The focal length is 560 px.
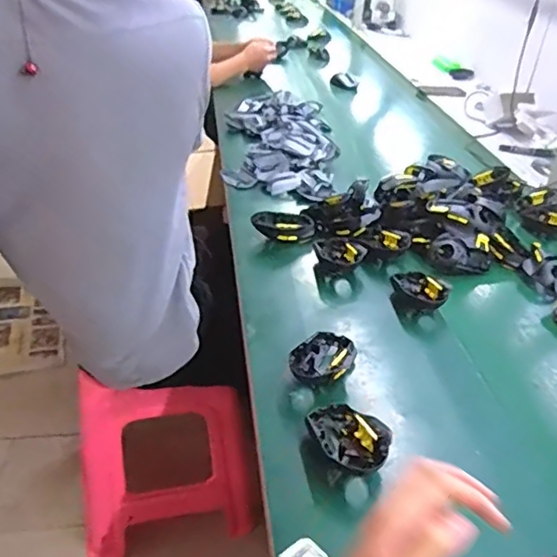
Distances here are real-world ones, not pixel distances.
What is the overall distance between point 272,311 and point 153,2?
16.82 inches

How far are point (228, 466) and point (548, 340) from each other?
75.5cm

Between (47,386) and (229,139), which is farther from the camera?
(47,386)

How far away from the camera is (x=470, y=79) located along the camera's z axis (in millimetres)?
2311

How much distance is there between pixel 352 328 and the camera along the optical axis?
0.802 m

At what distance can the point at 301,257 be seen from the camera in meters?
1.007

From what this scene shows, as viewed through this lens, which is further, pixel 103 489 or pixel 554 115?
pixel 554 115

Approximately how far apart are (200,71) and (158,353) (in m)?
0.450

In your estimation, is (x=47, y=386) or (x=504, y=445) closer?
(x=504, y=445)

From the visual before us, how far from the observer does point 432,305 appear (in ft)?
2.738

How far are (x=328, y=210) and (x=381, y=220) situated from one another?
11.5cm

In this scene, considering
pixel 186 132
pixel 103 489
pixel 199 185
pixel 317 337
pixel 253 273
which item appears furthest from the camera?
pixel 199 185

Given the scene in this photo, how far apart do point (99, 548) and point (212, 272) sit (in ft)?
2.177

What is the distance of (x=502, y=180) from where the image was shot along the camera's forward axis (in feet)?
4.116

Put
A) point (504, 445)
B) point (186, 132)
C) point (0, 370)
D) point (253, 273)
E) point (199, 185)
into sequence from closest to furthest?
point (504, 445), point (186, 132), point (253, 273), point (199, 185), point (0, 370)

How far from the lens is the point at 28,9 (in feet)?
2.550

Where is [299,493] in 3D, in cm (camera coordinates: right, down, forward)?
(2.1, 22.3, 56.2)

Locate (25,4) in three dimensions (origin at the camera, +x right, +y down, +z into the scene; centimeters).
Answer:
(-30.5, -32.8, 77.4)

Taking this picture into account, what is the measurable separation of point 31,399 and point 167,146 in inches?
54.63

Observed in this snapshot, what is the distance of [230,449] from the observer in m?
1.266

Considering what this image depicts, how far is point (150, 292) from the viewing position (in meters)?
0.966

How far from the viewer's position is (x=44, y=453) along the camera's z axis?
1.550m

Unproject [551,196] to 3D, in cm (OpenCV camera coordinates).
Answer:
(60.8, -18.0, 124.5)
